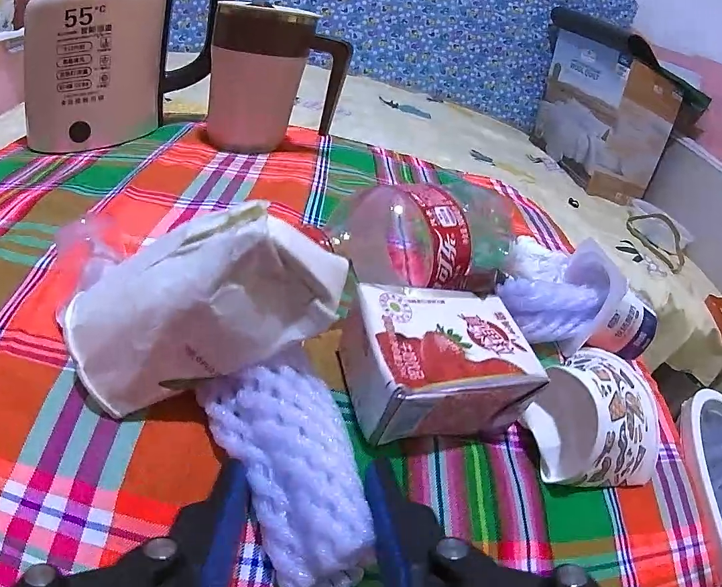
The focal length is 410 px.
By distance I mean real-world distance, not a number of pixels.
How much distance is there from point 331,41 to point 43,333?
0.303 m

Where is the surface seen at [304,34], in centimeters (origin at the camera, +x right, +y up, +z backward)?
(-3.7, 21.6, -29.1)

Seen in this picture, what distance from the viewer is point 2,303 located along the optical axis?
0.454 feet

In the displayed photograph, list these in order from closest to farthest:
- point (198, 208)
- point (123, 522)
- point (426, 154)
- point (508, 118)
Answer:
point (123, 522) < point (198, 208) < point (426, 154) < point (508, 118)

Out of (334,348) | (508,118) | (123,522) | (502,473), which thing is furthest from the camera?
(508,118)

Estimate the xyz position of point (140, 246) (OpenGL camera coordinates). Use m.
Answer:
(-0.113, 0.028, -0.194)

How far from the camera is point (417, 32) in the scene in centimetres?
119.5

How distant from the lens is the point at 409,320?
152mm

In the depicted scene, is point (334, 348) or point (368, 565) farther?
point (334, 348)

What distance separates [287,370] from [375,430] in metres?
0.040

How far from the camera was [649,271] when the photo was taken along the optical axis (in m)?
0.687

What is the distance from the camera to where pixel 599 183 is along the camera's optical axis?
1130 mm

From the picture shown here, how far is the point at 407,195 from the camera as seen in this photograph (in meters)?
0.182

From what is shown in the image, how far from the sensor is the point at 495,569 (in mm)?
65

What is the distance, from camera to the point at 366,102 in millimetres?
1055

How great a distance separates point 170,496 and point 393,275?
0.397 feet

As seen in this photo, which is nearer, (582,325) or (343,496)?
(343,496)

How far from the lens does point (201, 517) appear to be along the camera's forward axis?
7.8cm

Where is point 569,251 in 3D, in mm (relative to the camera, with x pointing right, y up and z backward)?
(209, 49, -378)

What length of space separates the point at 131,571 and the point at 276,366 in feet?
0.233

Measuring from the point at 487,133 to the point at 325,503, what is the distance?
129.6 centimetres

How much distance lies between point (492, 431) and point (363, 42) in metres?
1.383
